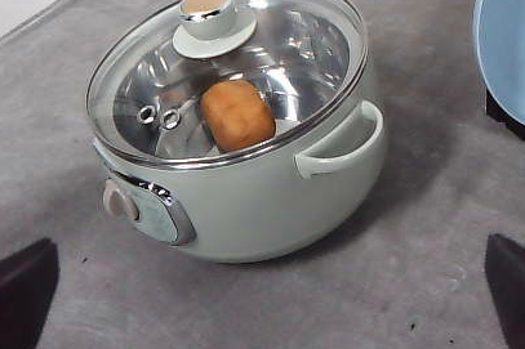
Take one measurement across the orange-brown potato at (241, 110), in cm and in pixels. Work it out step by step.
True size ~ 5.5 cm
Edge pixels: (207, 124), (263, 103)
Size in pixels = sqrt((263 - 207)**2 + (124 - 103)**2) = 60 px
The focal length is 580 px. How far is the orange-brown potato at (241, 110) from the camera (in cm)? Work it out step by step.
Depth = focal length * true size / size in pixels = 580 * 5.5 / 60 = 53.2 cm
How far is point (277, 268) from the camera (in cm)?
48.7
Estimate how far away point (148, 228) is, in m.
0.466
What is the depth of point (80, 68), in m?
0.795
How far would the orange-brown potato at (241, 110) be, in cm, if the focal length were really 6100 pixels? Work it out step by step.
Depth = focal length * true size / size in pixels = 6100 * 5.5 / 60 = 559.2 cm
